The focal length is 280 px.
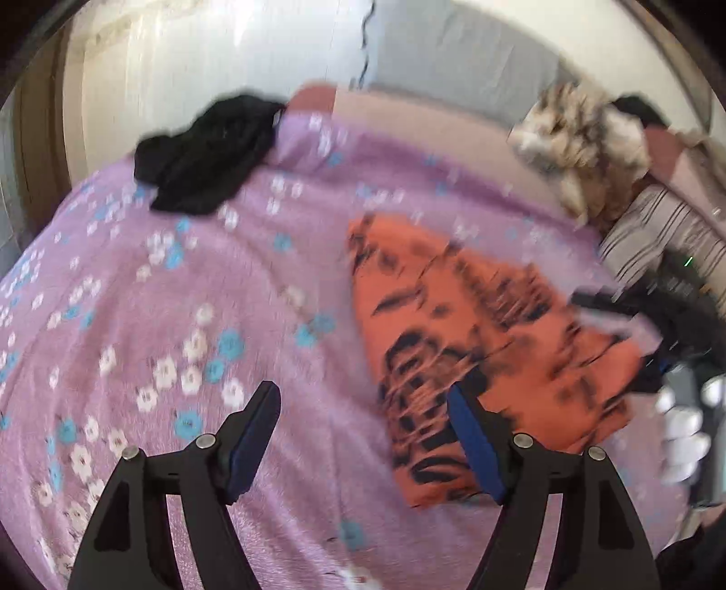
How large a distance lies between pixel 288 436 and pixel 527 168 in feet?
2.192

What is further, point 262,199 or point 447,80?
point 447,80

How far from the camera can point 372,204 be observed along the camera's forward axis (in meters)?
0.414

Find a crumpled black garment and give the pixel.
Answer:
(209, 154)

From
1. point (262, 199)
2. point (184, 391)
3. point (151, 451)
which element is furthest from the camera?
point (262, 199)

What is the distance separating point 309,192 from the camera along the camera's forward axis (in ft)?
1.311

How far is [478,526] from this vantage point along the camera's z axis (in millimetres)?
127

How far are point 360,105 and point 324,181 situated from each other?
6.88 inches

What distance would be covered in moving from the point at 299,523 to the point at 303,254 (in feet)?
0.853

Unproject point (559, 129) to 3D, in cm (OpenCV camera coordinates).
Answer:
(48.1, -44.3, 43.5)

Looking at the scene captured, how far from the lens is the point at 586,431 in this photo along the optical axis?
0.433 ft

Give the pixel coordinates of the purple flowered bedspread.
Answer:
[182, 295]

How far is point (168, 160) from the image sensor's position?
1.017 ft

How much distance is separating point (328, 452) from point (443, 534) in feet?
0.303

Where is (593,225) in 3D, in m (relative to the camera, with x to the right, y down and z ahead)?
(0.640, -0.239, 0.540)

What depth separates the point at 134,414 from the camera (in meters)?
0.137

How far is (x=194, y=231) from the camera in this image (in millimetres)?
299

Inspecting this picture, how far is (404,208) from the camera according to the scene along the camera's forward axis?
1.396ft

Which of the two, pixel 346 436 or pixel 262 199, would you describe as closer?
pixel 346 436
